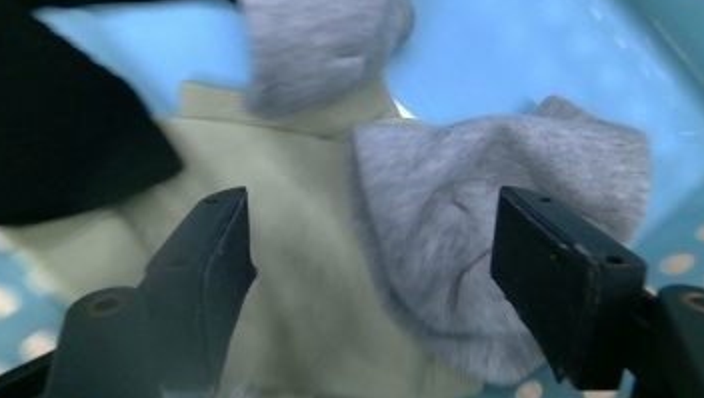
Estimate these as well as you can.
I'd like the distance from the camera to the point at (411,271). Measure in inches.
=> 5.5 in
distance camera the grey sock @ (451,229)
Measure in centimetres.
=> 13.0 cm
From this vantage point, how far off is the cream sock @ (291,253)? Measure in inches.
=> 5.5 in
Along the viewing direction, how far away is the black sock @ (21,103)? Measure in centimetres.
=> 11.6 cm
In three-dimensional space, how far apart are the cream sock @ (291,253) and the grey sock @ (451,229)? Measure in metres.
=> 0.051 m
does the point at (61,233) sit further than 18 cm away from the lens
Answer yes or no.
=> no
